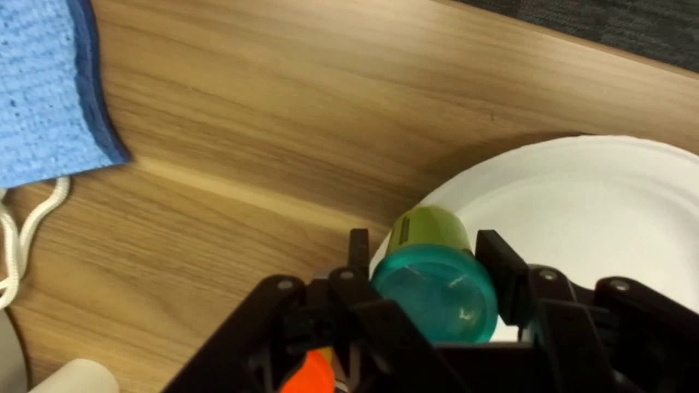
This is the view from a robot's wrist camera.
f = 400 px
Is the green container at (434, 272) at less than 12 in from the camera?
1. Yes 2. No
1
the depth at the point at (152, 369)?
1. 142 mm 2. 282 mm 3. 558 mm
2
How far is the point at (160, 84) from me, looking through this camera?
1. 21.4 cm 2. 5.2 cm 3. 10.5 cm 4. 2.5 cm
1
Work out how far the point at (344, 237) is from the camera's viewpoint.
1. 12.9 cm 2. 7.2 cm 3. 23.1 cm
3
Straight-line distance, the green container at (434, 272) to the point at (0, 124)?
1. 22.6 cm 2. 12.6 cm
1
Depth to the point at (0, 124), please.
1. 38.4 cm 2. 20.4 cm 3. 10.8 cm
2
